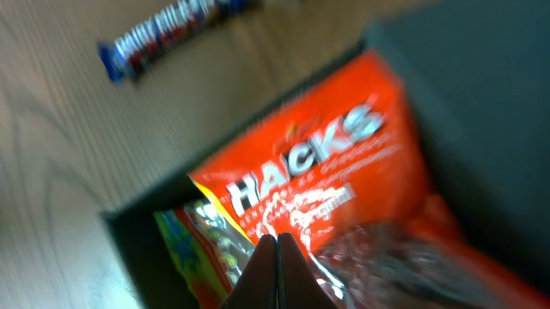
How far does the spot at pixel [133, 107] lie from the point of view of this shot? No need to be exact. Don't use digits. two hundred sixty-two millimetres
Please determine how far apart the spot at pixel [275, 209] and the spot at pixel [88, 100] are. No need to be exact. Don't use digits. two hundred forty-three millimetres
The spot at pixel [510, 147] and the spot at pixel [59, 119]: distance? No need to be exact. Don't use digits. three hundred sixty-two millimetres
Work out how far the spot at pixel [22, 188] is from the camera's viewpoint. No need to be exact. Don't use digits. two hundred eighty millimetres
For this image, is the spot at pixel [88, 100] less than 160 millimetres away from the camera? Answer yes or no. no
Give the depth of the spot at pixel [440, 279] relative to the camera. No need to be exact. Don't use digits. one hundred nineteen millimetres
